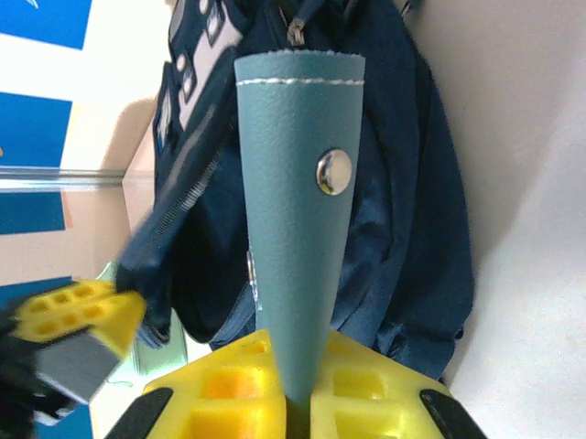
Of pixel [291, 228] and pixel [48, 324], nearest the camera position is pixel [291, 228].
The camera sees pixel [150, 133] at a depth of 71.8 centimeters.
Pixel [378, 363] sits 7.3 centimeters from the camera.
